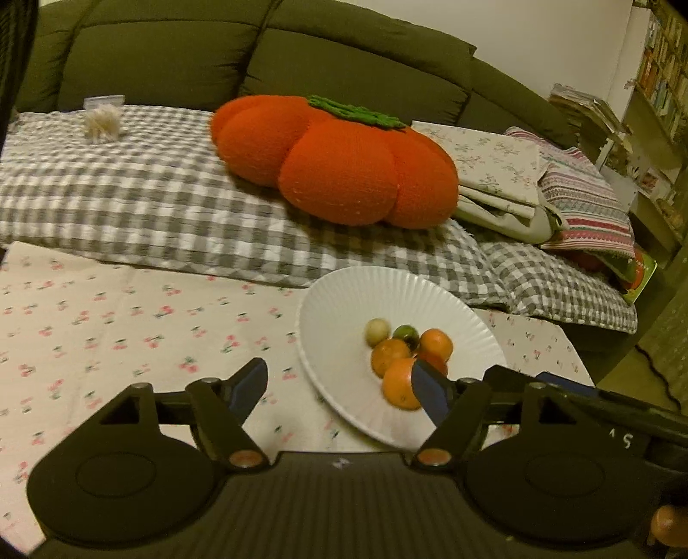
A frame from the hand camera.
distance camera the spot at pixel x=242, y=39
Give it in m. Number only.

0.602

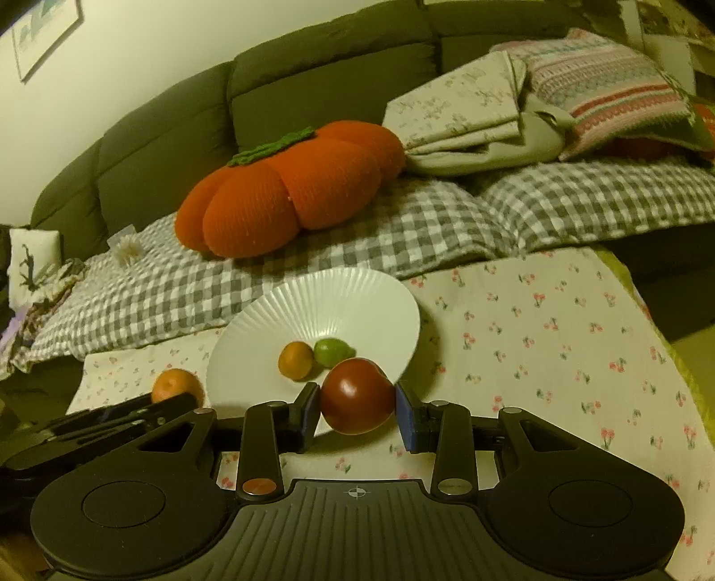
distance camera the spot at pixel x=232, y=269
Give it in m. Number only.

0.430

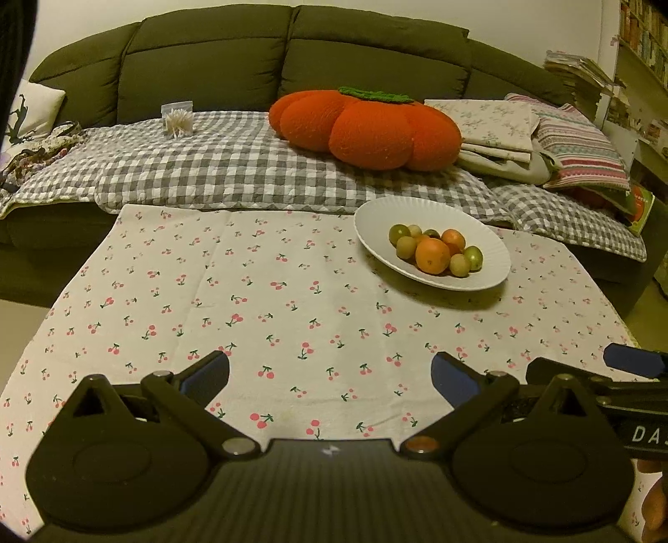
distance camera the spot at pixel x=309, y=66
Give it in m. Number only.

0.811

